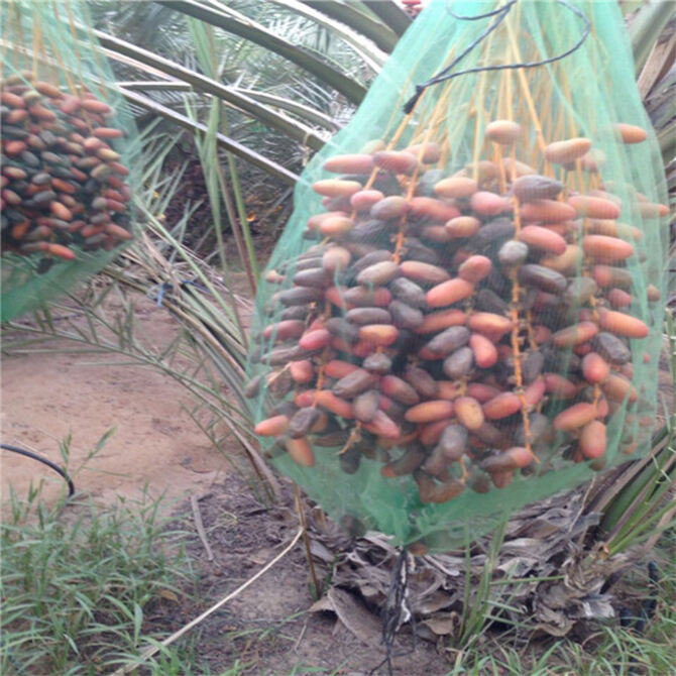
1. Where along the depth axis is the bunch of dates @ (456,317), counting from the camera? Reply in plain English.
Looks like 0.96 meters.
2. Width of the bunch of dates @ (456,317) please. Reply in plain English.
Just about 0.38 meters.
